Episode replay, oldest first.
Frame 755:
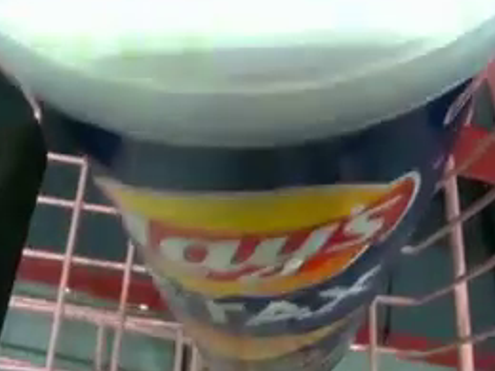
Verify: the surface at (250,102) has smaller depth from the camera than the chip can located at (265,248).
yes
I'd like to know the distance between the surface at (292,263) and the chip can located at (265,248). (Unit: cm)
distance from the surface at (292,263) to the chip can located at (265,248) is roughly 1.0 centimetres
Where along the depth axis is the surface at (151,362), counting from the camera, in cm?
The distance between the lens and the surface at (151,362) is 84.8 centimetres.
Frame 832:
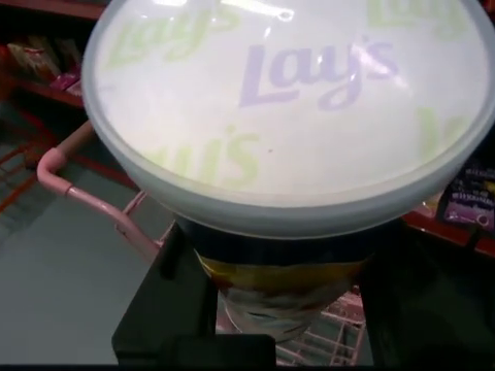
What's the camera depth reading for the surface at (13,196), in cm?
The distance from the camera to the surface at (13,196) is 165.2 centimetres.
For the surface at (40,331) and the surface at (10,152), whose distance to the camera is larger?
Of the surface at (40,331) and the surface at (10,152), the camera is farther from the surface at (10,152).
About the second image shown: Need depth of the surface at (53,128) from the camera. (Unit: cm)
From the lens, the surface at (53,128) is about 208.4 centimetres away.
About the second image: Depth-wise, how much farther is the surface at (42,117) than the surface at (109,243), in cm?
The range offset of the surface at (42,117) beyond the surface at (109,243) is 63.7 centimetres.
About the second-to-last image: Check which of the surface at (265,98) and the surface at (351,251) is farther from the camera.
Of the surface at (265,98) and the surface at (351,251), the one sitting further away is the surface at (351,251).
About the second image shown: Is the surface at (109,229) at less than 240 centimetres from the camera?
yes
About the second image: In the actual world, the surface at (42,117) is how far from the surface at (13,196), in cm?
From the surface at (42,117) to the surface at (13,196) it is 73.3 centimetres.
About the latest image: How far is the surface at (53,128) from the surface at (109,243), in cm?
The distance separating the surface at (53,128) and the surface at (109,243) is roughly 98.9 centimetres.
